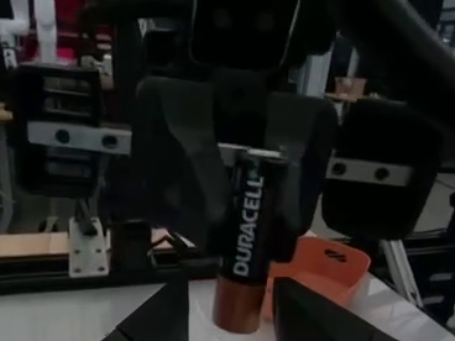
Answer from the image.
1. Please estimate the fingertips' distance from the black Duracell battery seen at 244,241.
The black Duracell battery seen at 244,241 is 18 mm away.
